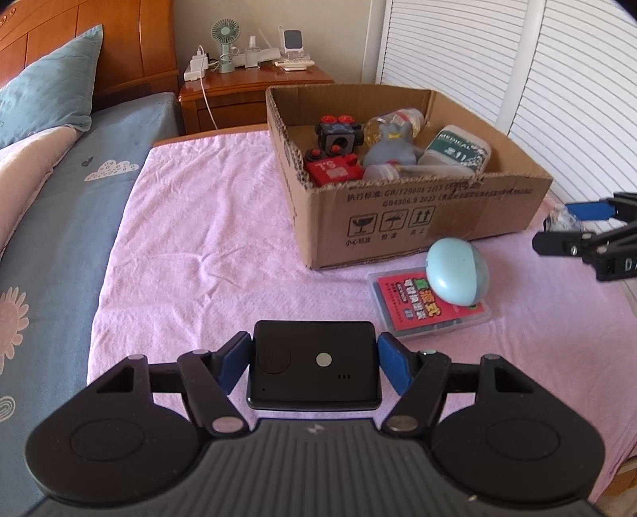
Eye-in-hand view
what depth is point (373,241) at
Options: 0.213 meters | 0.104 meters | 0.436 meters | 0.894 meters
Answer:
0.213 meters
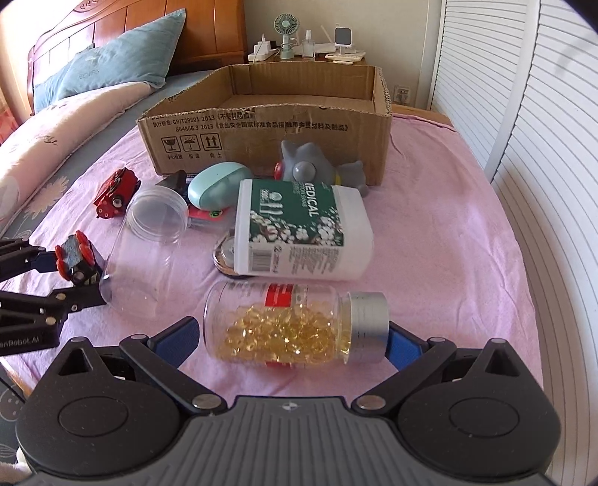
what depth is point (121,193) at
Options: 0.107 meters | 0.228 meters | 0.486 meters
Answer:
0.228 meters
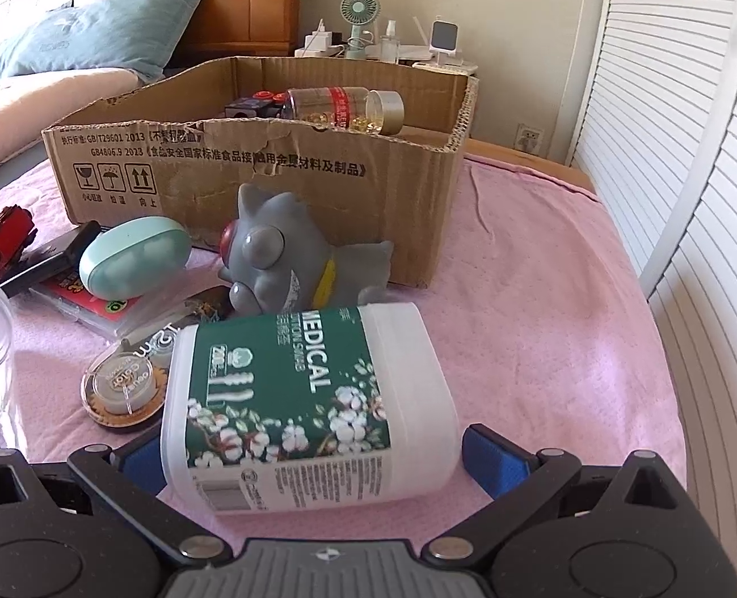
what depth is point (589,250) at
Options: 0.259 meters | 0.165 meters
Answer:
0.259 meters
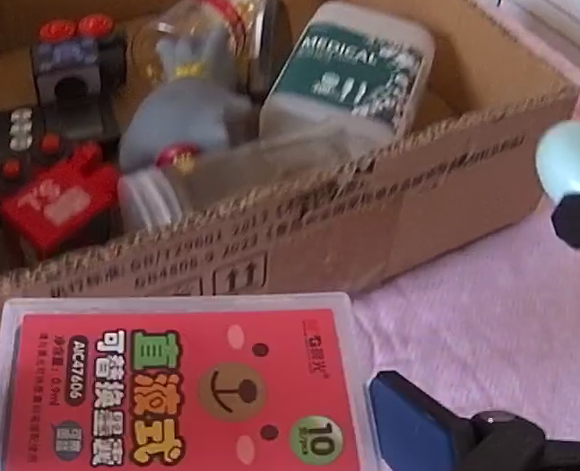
what depth is point (475,211) at
Options: 0.169 meters | 0.277 meters
Answer:
0.277 meters
